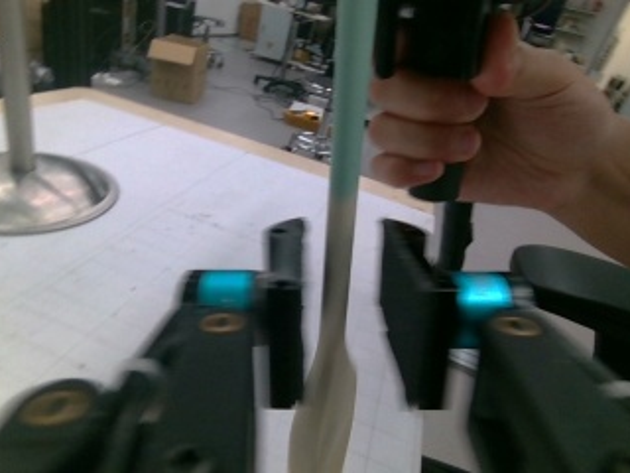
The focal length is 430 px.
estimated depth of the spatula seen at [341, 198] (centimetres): 9
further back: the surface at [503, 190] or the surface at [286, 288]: surface at [503, 190]
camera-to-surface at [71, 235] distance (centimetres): 31
